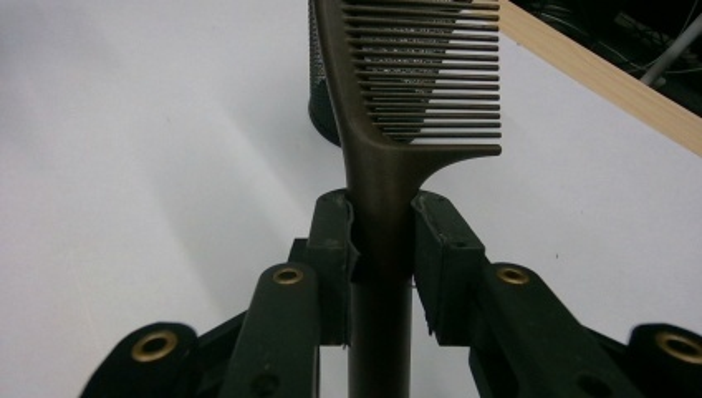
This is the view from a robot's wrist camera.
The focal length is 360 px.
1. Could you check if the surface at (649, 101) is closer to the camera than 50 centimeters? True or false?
true
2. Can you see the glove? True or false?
false
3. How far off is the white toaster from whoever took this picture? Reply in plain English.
The camera can't see the white toaster from here.
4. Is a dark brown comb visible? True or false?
true
